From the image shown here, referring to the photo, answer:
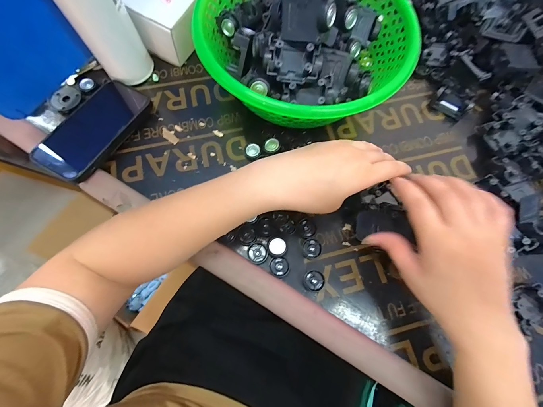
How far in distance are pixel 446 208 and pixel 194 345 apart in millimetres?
355

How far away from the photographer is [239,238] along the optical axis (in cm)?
29.4

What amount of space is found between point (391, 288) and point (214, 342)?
0.252 metres

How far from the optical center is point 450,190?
0.213 meters

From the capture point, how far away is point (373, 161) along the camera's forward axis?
23.7 cm

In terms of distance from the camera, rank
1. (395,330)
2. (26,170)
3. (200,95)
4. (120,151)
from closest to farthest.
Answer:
(395,330) → (120,151) → (200,95) → (26,170)

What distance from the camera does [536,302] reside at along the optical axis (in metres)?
0.278

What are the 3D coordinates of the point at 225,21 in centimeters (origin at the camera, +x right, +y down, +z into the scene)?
(-5.7, -22.4, 29.8)

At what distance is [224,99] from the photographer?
1.180 feet

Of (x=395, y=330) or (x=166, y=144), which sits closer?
(x=395, y=330)

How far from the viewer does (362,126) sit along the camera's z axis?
0.353 meters

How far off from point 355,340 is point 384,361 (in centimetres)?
3.4

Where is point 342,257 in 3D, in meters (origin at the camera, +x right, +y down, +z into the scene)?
(0.087, 0.066, 0.298)

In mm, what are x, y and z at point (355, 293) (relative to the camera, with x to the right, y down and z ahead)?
(99, 106, 285)

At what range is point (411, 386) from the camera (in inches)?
9.66

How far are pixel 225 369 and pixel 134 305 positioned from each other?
650 millimetres

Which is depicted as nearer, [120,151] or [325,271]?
[325,271]

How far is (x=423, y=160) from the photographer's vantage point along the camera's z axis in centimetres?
34.1

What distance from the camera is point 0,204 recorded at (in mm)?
1074

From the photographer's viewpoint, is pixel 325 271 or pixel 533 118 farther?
pixel 533 118

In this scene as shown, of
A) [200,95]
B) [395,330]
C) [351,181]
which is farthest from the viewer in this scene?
[200,95]

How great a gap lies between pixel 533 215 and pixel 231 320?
0.428 meters

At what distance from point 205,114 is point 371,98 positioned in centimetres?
22.3
